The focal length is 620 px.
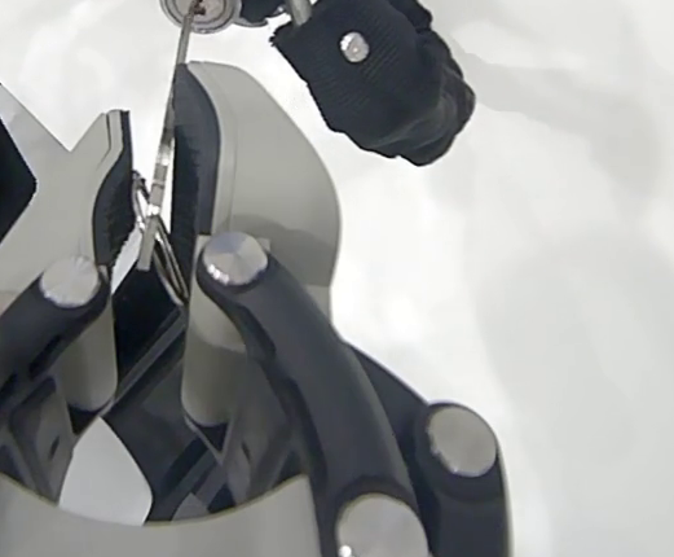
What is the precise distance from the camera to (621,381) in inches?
15.89

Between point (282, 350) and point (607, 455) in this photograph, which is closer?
point (282, 350)

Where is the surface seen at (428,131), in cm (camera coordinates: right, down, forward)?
(2.4, -3.9, 17.0)

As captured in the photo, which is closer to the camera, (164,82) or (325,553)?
(325,553)

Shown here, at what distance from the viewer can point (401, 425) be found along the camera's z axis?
0.282ft

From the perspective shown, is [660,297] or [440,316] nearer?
[660,297]

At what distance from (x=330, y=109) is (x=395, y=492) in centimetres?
10.5

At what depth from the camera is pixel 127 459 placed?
0.551m

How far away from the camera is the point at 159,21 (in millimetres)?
421

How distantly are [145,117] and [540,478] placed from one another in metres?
0.347

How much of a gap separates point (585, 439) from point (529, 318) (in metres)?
0.073

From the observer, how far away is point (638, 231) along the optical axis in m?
0.377

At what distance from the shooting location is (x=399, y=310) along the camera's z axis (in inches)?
16.98

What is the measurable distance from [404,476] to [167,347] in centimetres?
85.8

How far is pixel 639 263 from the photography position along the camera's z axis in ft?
1.252

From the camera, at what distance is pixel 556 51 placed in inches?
14.13

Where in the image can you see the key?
(176,74)

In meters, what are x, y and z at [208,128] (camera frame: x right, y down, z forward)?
(-0.021, -0.024, 0.101)
